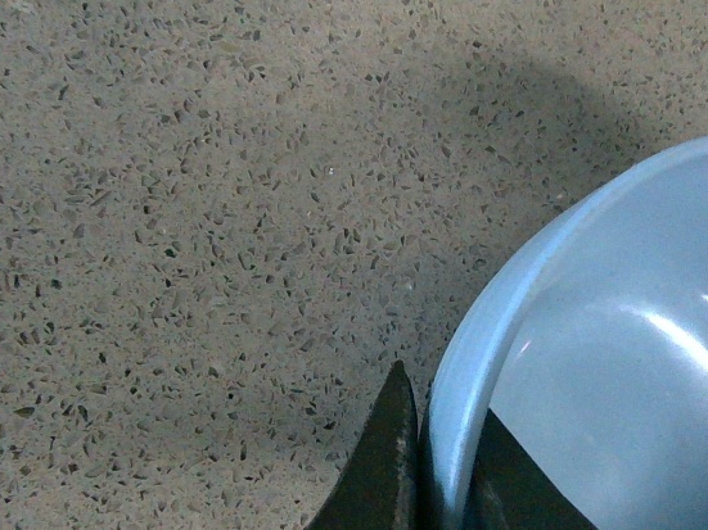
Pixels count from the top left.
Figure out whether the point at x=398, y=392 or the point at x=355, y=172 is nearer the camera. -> The point at x=398, y=392.
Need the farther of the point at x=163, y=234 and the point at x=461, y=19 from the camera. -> The point at x=461, y=19.
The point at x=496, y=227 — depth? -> 0.151 m.
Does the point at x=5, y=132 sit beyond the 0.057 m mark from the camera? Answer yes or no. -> Yes.
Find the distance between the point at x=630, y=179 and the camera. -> 0.075 m.
